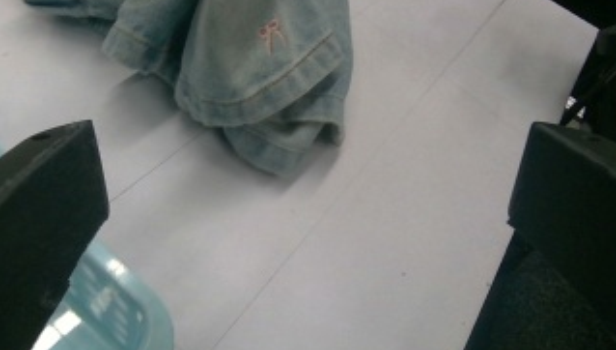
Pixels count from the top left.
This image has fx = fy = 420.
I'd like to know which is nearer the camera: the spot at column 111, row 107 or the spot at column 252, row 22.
the spot at column 252, row 22
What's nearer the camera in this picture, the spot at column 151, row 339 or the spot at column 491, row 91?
the spot at column 151, row 339
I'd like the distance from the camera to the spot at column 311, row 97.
~249 millimetres
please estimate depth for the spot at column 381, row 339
~229 millimetres
